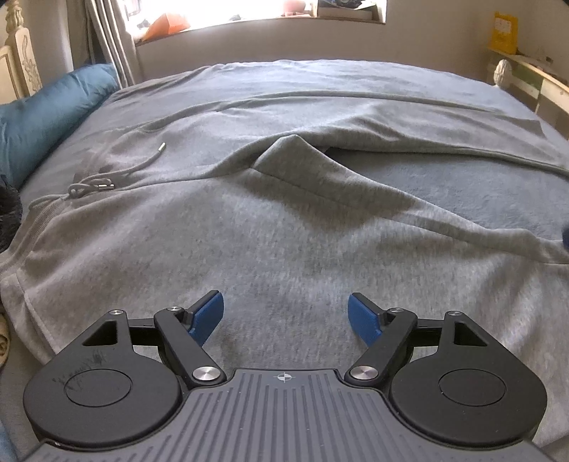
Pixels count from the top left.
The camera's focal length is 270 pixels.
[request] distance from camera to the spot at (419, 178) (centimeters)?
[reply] about 25.6 cm
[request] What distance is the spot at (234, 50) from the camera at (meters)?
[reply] about 1.161 m
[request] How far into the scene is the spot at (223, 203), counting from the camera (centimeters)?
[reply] about 21.6 cm
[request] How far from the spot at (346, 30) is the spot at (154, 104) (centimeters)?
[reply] about 118.5 cm
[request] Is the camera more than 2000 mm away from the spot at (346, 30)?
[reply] no
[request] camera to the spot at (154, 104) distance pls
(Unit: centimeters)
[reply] about 48.4 cm
